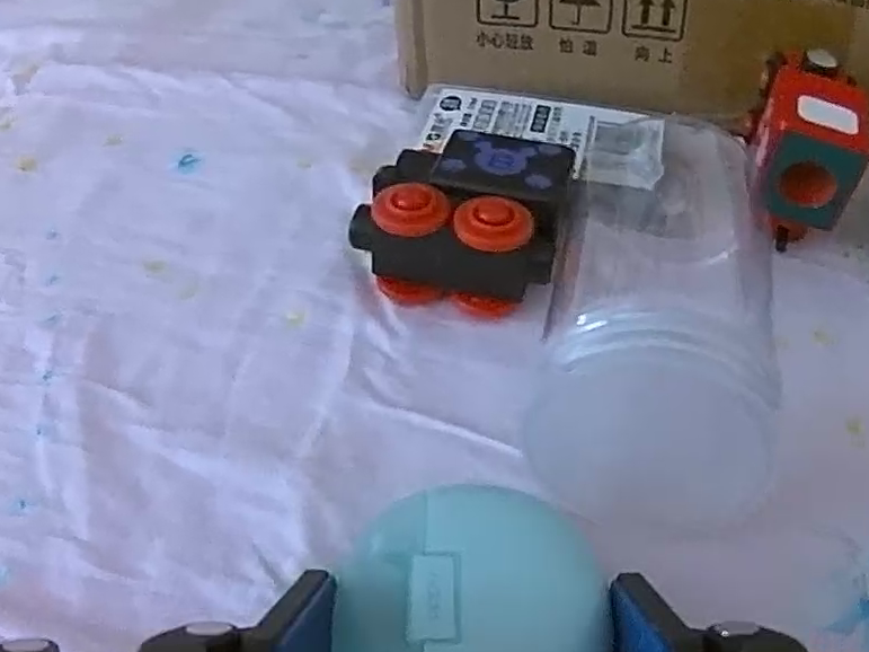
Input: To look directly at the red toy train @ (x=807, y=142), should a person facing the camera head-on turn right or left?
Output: left
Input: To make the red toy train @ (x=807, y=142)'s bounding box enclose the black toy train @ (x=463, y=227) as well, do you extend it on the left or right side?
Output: left
